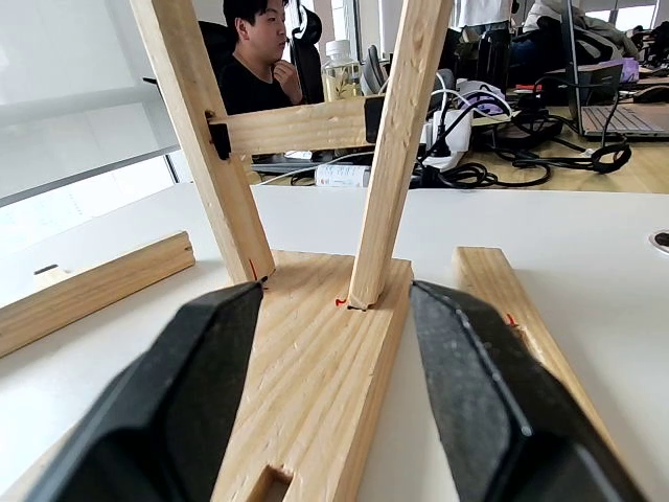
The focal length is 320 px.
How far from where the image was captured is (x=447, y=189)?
43.2cm

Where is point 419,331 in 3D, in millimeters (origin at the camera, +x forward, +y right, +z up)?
(92, 25, -18)

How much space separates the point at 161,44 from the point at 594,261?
1.139 ft

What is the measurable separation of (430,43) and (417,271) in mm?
175

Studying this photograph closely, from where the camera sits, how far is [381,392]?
0.17 metres

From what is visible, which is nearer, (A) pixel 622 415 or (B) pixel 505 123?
(A) pixel 622 415

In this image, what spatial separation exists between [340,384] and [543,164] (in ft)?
1.67

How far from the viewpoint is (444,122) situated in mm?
508

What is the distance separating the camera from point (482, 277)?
0.734 ft

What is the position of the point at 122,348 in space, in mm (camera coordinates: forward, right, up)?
(243, -162, -60)

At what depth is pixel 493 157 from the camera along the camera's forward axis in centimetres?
56.5

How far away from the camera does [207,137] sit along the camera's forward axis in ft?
0.69

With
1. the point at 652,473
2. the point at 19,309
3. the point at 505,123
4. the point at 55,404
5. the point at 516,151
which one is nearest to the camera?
the point at 652,473

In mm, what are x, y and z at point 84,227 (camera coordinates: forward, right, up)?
(500, -393, 67)

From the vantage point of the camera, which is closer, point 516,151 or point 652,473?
point 652,473

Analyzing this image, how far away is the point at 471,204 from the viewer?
38.3 cm

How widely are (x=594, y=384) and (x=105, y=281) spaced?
14.24 inches

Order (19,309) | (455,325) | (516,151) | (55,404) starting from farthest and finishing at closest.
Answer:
(516,151), (19,309), (55,404), (455,325)

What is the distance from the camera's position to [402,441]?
0.16 meters

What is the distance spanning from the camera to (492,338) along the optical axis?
0.06 meters

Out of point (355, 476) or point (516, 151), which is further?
point (516, 151)

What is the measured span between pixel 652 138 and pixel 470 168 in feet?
1.29
